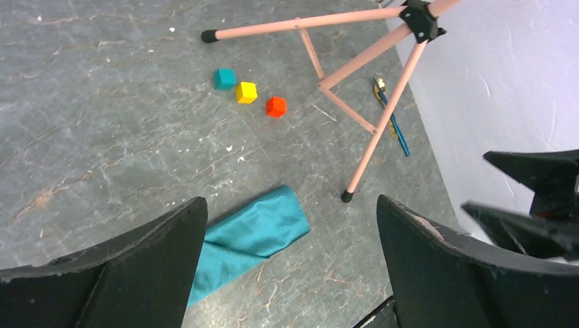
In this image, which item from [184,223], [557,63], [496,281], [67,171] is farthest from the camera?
[557,63]

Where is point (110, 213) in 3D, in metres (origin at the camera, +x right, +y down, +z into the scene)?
(-0.216, 0.057, 0.346)

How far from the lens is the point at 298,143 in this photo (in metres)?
0.541

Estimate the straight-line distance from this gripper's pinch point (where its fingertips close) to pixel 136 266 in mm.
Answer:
80

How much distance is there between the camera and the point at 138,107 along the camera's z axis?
39.3cm

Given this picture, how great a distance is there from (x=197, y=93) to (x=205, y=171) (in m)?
0.121

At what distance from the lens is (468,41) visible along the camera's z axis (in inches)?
28.92

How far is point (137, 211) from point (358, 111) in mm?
489

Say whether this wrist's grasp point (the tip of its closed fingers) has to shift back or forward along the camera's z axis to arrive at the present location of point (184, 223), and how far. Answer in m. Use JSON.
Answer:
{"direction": "back", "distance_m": 0.033}

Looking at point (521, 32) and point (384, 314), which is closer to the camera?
point (384, 314)

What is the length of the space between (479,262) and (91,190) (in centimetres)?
39.0

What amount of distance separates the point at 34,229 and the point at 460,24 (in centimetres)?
92.2

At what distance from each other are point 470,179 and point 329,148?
0.459m

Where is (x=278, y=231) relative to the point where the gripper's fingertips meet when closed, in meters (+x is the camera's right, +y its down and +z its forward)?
(-0.021, 0.083, 0.302)

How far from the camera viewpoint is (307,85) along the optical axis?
59.3cm

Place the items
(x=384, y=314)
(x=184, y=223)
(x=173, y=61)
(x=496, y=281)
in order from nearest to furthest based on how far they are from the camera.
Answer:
1. (x=496, y=281)
2. (x=184, y=223)
3. (x=173, y=61)
4. (x=384, y=314)

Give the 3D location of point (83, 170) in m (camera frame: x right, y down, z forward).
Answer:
(-0.245, 0.006, 0.340)

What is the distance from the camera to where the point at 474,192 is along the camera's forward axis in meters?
0.788

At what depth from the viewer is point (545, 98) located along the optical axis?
645 millimetres

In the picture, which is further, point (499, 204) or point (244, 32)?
point (499, 204)

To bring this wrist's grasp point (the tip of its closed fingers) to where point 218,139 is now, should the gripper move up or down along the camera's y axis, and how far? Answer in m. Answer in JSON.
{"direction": "up", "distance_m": 0.057}

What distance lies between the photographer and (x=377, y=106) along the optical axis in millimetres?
715

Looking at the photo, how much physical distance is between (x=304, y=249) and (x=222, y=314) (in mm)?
163

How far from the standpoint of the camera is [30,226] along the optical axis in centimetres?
30.2

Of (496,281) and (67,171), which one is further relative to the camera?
(67,171)

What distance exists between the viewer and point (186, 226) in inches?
4.67

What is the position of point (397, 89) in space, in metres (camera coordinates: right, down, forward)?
(0.153, -0.112, 0.437)
